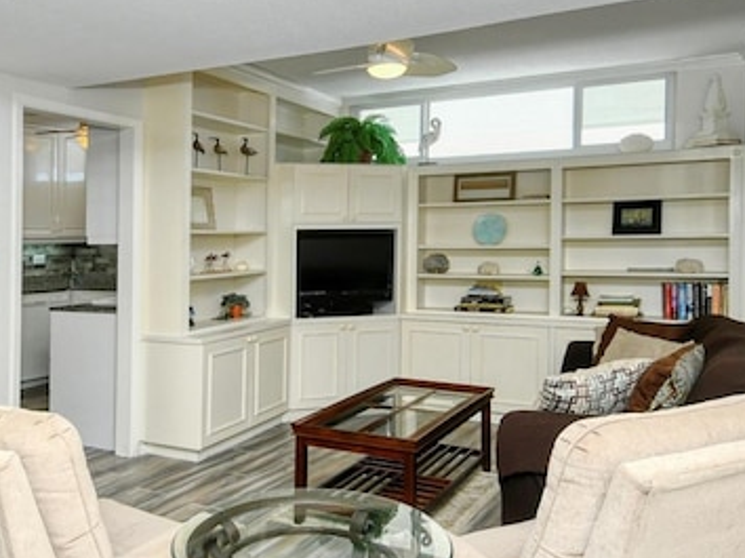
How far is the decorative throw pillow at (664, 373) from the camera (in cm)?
289.6
